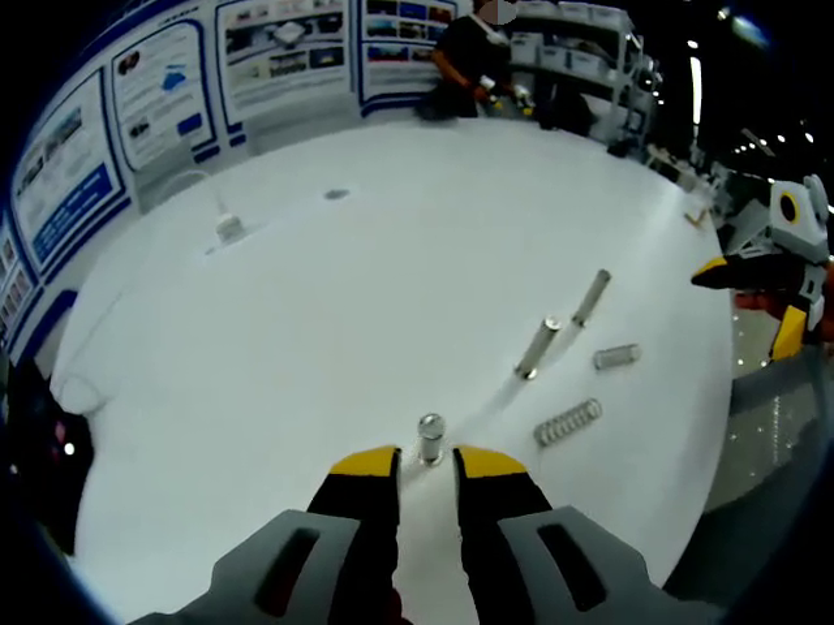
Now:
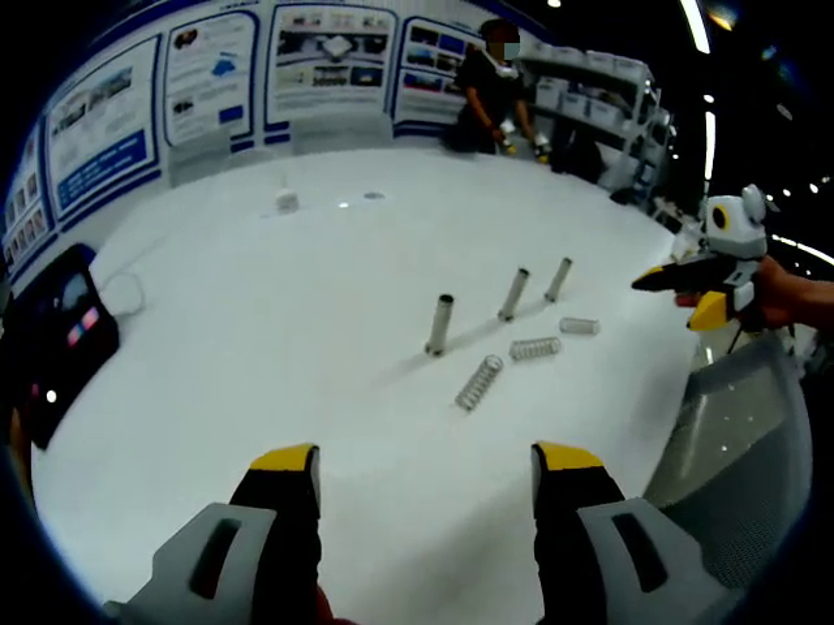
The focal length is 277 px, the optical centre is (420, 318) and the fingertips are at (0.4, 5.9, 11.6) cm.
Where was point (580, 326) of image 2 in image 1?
[616, 357]
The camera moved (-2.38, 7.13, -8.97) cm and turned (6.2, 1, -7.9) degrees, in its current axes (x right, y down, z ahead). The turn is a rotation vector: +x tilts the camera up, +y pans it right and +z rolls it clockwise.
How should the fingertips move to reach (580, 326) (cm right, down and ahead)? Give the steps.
In image 1: (616, 357)
Lens distortion: too large to triangulate
Depth by eye ≈ 27.7 cm
Right of the camera ≈ 18.1 cm
Down from the camera ≈ 0.8 cm
From the fingertips = (right, down, depth) - fingertips = (18.1, 0.8, 27.7) - (0.4, 5.9, 11.6) = (17.7, -5.1, 16.1) cm
Is that point where the fingertips would close? no
